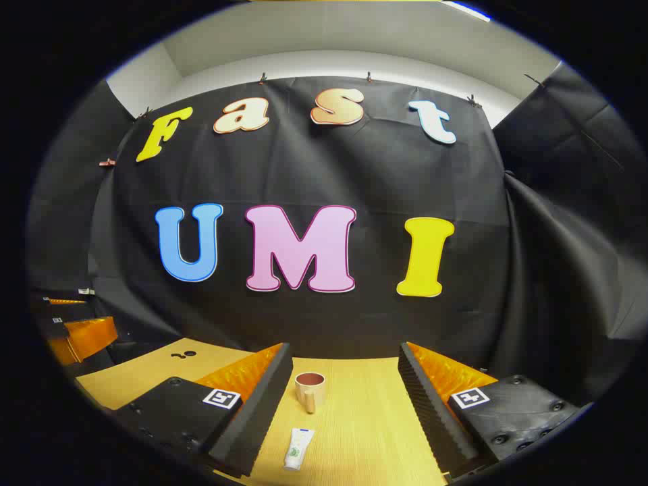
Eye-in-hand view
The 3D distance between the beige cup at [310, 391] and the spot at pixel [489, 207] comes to 88.5 centimetres.
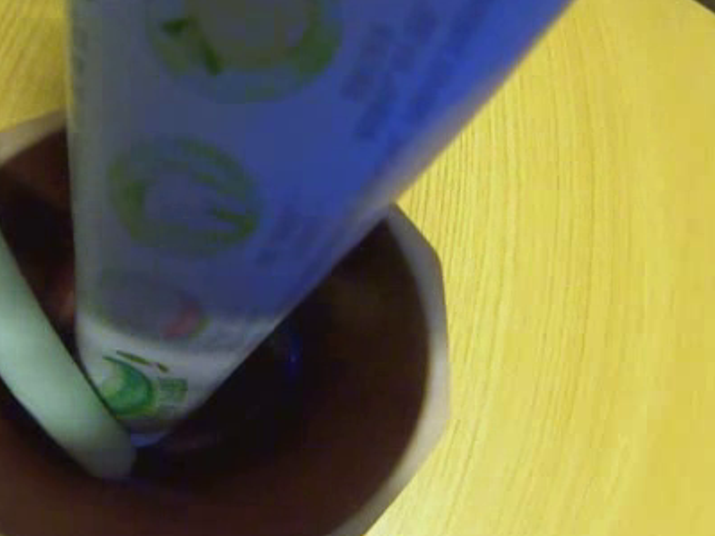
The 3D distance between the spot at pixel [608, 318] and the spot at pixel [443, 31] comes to 21.6 centimetres.
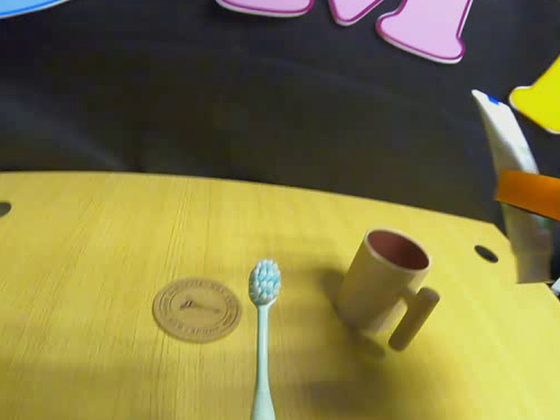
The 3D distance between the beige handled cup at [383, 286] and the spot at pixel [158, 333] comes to 21.2 centimetres.
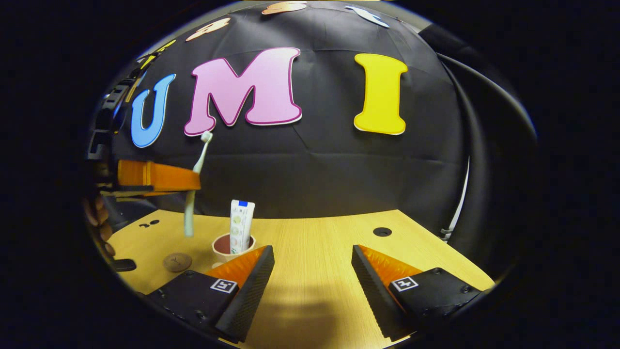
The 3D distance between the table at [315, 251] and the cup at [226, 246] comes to 18.8 centimetres.
